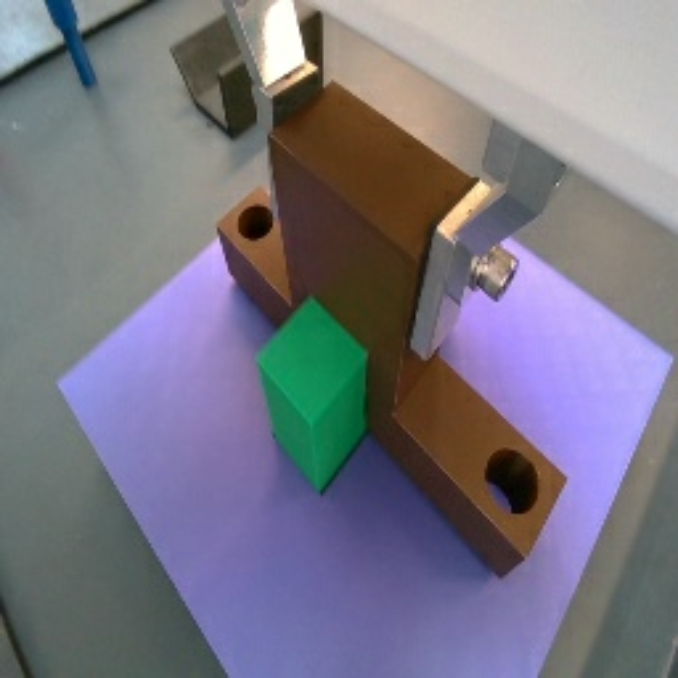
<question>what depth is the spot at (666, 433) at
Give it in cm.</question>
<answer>around 25cm</answer>
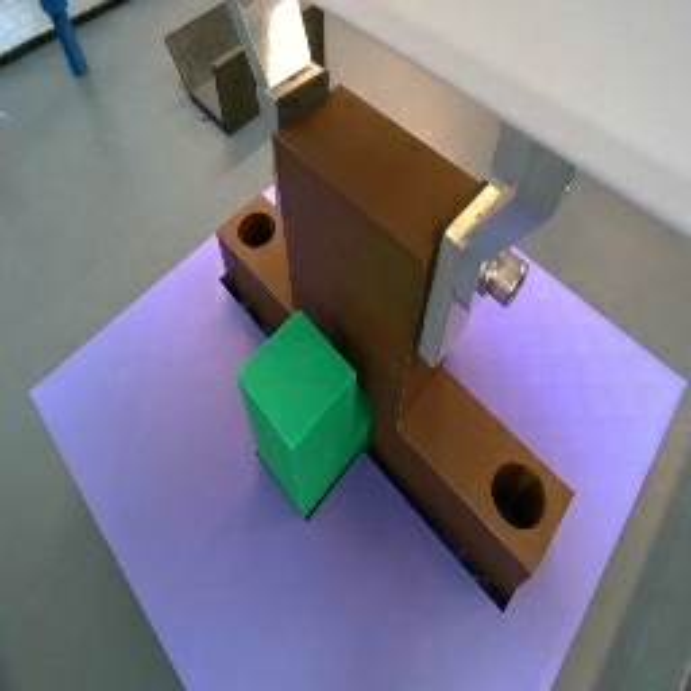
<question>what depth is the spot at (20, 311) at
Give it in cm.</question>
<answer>around 29cm</answer>
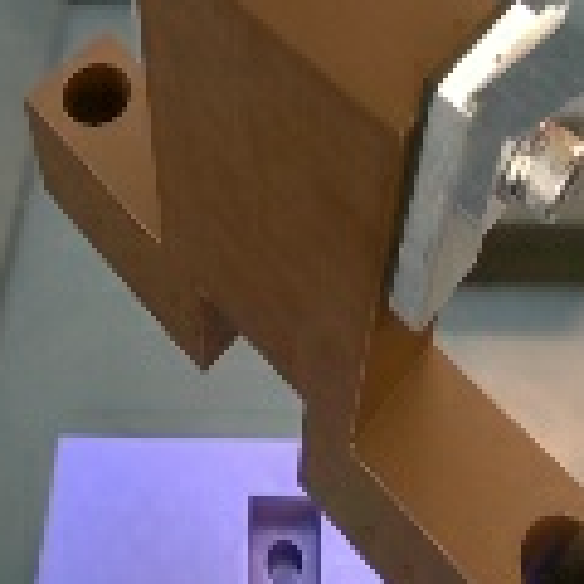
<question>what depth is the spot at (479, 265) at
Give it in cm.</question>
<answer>around 48cm</answer>
